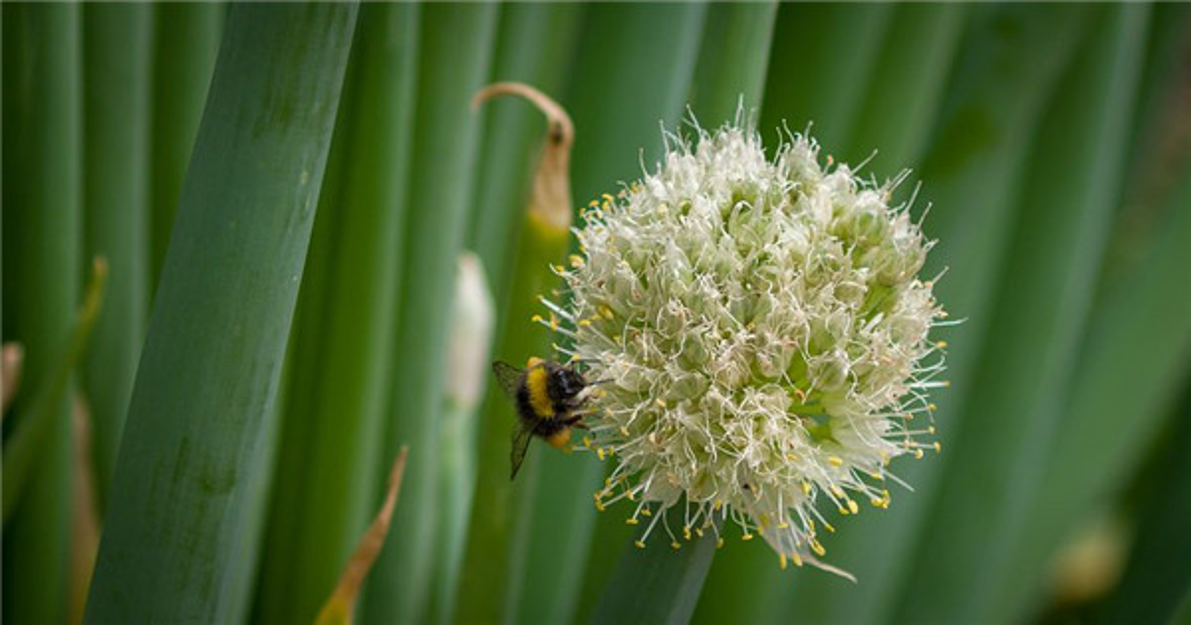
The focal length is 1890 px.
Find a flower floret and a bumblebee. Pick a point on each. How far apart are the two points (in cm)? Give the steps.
Flower floret: pixel (751, 340), depth ≈ 22.6 cm
Bumblebee: pixel (542, 403), depth ≈ 25.6 cm
Difference in the image plane ≈ 2.7 cm
Depth difference = 25.6 - 22.6 = 3.0 cm
Total distance = √(difference in the image plane² + depth difference²) = √(2.7² + 3.0²) = 4.0 cm
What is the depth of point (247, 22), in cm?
20.9
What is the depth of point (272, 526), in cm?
34.4
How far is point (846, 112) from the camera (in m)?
0.320
